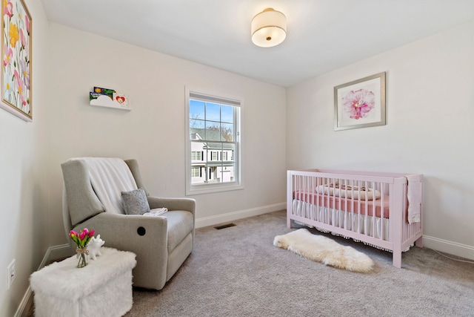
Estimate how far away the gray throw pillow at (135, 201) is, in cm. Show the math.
Endpoints: (121, 202), (148, 202)
Real size ≈ 24.0 cm
Size in the image = 148 − 121 = 27 px
Focal length ≈ 210 px
Depth = focal length × real size / size in the image = 210 × 24.0 / 27 = 186.7 cm
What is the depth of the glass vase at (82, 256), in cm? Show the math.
Endpoints: (80, 247), (81, 268)
Real size ≈ 12.2 cm
Size in the image = √((81 − 80)² + (268 − 247)²) = 21 px
Depth = focal length × real size / size in the image = 210 × 12.2 / 21 = 122.0 cm
